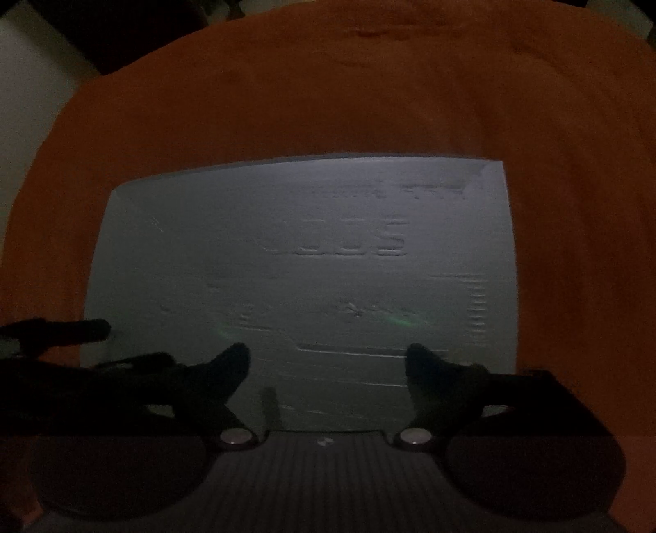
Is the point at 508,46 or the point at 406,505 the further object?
the point at 508,46

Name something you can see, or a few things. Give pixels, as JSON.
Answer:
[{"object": "orange cloth", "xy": [369, 82]}]

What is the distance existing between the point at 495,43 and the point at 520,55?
0.04 metres

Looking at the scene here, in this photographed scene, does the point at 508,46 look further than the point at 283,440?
Yes

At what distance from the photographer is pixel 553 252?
0.709 feet

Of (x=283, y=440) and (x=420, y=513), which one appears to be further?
(x=283, y=440)

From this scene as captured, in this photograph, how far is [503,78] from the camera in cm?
26.3

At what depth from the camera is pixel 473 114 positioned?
26.0cm

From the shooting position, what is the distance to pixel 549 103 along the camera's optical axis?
0.24 m

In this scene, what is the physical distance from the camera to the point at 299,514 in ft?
0.12

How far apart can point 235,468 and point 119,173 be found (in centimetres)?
49.9

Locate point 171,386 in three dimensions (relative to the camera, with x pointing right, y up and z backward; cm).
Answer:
(-4.5, -3.1, -7.7)

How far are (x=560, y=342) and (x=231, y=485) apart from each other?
0.872 ft

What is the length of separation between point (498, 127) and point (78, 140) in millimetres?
800

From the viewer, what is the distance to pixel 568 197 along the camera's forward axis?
217 millimetres

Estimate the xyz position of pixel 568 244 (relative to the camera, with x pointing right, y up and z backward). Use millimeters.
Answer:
(215, 31, -212)

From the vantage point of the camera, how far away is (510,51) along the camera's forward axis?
0.892ft

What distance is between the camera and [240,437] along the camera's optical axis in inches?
2.20
